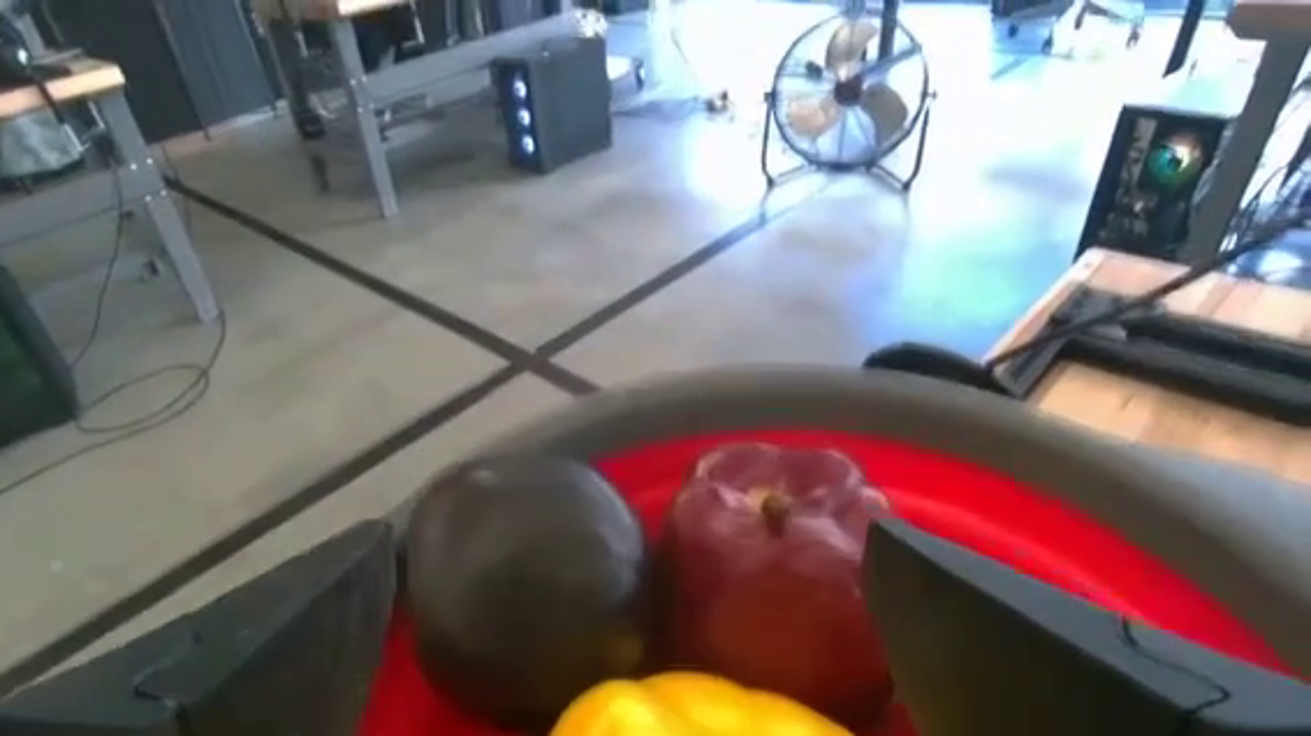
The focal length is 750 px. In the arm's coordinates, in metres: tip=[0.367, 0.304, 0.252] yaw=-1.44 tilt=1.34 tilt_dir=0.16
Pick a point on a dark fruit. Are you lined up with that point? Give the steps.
Dark fruit: pixel (524, 579)
Where the gripper would land if lowered vertically: (659, 695)
Gap right in the image ≈ -0.023 m
Gap up in the image ≈ 0.020 m
Image right, in the arm's axes = (cos(yaw), sin(yaw)) = (cos(-1.44), sin(-1.44)) = (0.130, -0.991)
Image up, in the arm's axes = (-sin(yaw), cos(yaw)) = (0.991, 0.130)
Move = gap right · image right + gap up · image up = -0.023 · (0.130, -0.991) + 0.020 · (0.991, 0.130) = (0.017, 0.025) m
Target = tip + move = (0.367, 0.304) + (0.017, 0.025) = (0.384, 0.329) m
Length of the move = √(0.017² + 0.025²) = 0.030 m
Lined up (within 0.02 m)? 0.030 ≥ 0.02, so no
